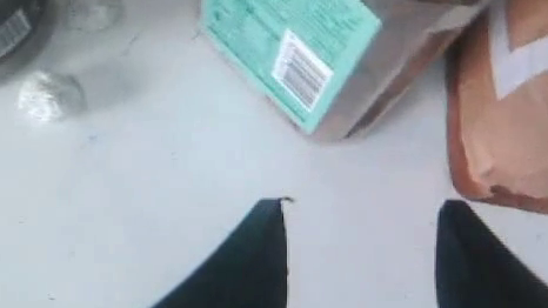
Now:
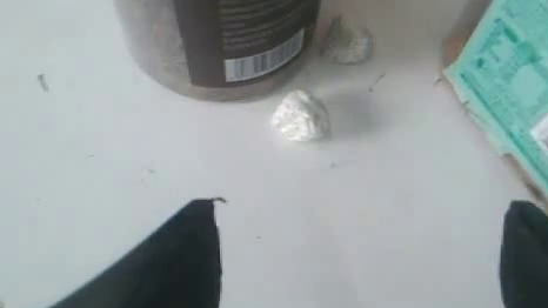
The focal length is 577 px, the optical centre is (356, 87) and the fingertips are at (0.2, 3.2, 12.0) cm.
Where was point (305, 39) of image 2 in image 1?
[31, 18]
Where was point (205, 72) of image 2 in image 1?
out of view
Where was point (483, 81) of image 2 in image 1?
[226, 32]
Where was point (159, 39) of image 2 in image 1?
out of view
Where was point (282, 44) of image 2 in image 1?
out of view
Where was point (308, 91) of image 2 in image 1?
[48, 70]
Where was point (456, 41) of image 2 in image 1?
out of view
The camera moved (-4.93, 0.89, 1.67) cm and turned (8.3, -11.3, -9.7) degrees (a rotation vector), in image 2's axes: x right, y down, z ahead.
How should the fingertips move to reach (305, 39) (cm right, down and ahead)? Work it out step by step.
Same point in image 1: (31, 18)
Lens distortion: small
Without the rotation = (31, 18) rotated by (-8.3, 11.3, 9.7) degrees = (178, 64)
Shift in x = 178 - 305 = -127 px
Pixels from centre = 178 - 356 = -178 px
Depth = (focal length * move right - pixels from centre * move ahead) / shift = (577 * (-4.93) - (-178) * 1.67) / (-127) = (-2844.61 - (-297.26)) / (-127) = -2547.35 / (-127) = 20.1 cm
Right of the camera = (x - centre x) * depth / focal length = (305 - 356) * 20.1 / 577 = -1.8 cm
Down from the camera = (y - centre y) * depth / focal length = (39 - 87) * 20.1 / 577 = -1.7 cm
From the fingertips = (right, down, depth) - fingertips = (-1.8, -1.7, 20.1) - (0.2, 3.2, 12.0) = (-2.0, -4.9, 8.1) cm
Is that point where the fingertips would close? no
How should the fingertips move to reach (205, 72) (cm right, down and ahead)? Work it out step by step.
Same point in image 1: out of view, so can't triangulate
Estimated depth ~ 19.0 cm
Right of the camera = (x - centre x) * depth / focal length = (205 - 356) * 19.0 / 577 = -5.0 cm
Down from the camera = (y - centre y) * depth / focal length = (72 - 87) * 19.0 / 577 = -0.5 cm
From the fingertips = (right, down, depth) - fingertips = (-5.0, -0.5, 19.0) - (0.2, 3.2, 12.0) = (-5.2, -3.7, 7.0) cm
Is that point where the fingertips would close? no
